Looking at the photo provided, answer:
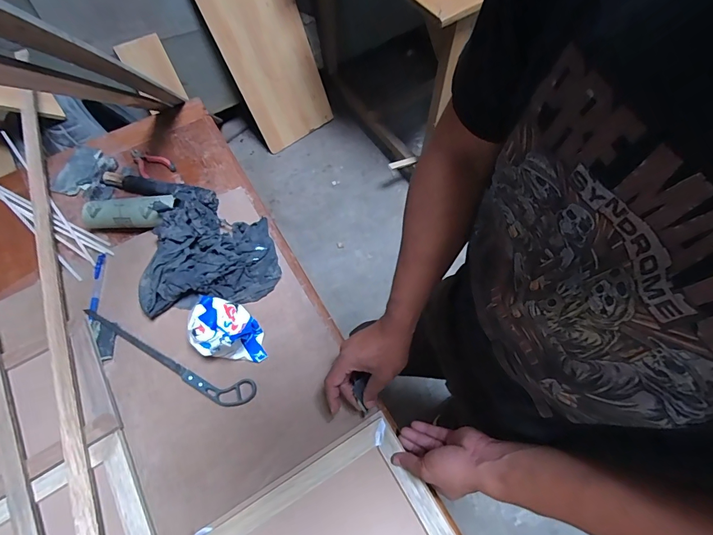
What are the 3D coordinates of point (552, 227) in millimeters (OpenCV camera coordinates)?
(150, -31, 293)

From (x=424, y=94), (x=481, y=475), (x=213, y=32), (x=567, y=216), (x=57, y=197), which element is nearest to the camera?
(x=567, y=216)

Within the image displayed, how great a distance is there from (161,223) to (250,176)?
1.116m

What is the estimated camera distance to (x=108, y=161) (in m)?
0.804

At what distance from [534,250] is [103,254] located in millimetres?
722

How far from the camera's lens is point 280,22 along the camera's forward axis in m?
1.542

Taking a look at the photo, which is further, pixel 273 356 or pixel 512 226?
pixel 273 356

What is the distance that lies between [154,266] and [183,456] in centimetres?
29.9

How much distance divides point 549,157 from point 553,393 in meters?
0.193

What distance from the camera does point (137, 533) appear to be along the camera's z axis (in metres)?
0.491

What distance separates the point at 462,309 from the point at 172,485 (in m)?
0.479

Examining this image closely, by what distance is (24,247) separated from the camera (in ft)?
2.374

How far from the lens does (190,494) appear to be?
530mm

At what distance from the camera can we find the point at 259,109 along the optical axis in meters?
1.612

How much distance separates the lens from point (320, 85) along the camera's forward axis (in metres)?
1.763

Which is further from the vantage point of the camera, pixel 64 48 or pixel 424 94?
pixel 424 94

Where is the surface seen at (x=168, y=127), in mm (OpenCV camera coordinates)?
(-424, -315, 862)

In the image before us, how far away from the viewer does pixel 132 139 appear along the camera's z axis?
2.776 ft

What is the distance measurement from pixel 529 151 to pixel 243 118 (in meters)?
1.771

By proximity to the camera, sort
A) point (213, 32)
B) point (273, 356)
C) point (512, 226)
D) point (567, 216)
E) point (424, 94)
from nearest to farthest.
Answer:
point (567, 216) < point (512, 226) < point (273, 356) < point (213, 32) < point (424, 94)

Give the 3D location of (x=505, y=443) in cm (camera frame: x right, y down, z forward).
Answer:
(16.8, 19.8, 42.9)

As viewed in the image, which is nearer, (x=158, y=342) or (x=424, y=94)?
(x=158, y=342)

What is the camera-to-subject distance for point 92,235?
734 mm
